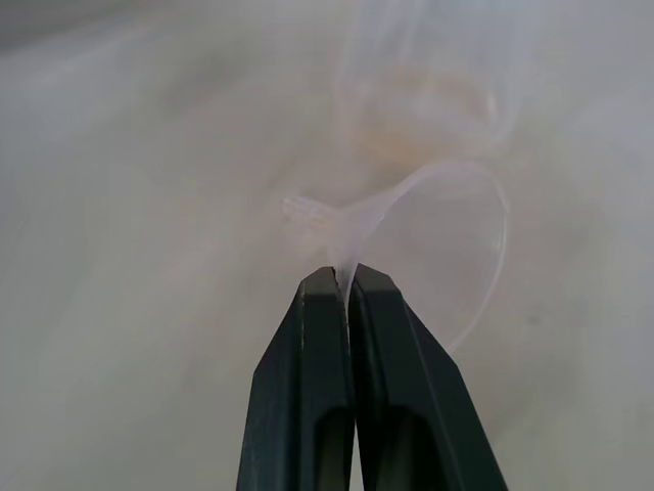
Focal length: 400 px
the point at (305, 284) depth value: 3 inches
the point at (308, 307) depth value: 3 inches
